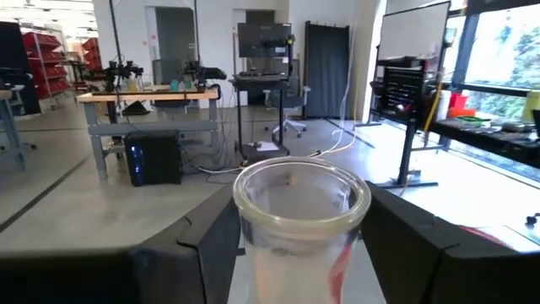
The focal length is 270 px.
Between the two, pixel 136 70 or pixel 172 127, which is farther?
pixel 136 70

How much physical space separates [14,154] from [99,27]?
2799 mm

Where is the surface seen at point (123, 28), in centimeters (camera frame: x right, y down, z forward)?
(-254.2, -213.9, 475.0)

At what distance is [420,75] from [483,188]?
161.0 centimetres

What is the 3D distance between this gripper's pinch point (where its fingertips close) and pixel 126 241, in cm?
207.4

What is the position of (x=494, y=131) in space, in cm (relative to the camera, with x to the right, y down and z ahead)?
(130.9, -11.3, 157.7)

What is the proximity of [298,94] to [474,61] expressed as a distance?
2044mm

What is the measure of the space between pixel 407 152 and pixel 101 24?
5160 millimetres

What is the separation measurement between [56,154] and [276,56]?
2930 mm

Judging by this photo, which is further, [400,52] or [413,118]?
[400,52]

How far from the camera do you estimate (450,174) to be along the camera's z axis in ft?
9.605

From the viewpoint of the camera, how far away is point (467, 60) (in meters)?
3.114

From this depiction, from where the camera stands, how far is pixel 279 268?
89mm

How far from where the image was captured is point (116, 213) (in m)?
2.171

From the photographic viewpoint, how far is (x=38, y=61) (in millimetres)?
4868

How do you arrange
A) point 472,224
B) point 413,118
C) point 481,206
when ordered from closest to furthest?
point 413,118 → point 472,224 → point 481,206

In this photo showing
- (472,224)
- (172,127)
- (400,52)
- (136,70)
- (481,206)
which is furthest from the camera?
(400,52)

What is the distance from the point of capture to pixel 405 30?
3646mm

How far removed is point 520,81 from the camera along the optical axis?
261.6 centimetres

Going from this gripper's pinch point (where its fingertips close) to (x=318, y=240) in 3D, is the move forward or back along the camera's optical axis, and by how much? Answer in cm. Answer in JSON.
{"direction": "back", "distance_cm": 2.7}

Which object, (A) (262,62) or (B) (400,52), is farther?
(B) (400,52)

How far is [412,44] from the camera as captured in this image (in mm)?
3532

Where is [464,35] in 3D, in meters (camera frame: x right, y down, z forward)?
(2.250, -1.330, 3.120)

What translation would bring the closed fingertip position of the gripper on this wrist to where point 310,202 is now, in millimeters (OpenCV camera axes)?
(7, 3, 5)

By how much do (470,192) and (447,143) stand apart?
46.14 inches

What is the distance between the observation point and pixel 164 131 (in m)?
2.723

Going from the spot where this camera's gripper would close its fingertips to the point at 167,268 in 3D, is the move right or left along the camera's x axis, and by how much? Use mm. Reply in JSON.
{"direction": "left", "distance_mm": 29}
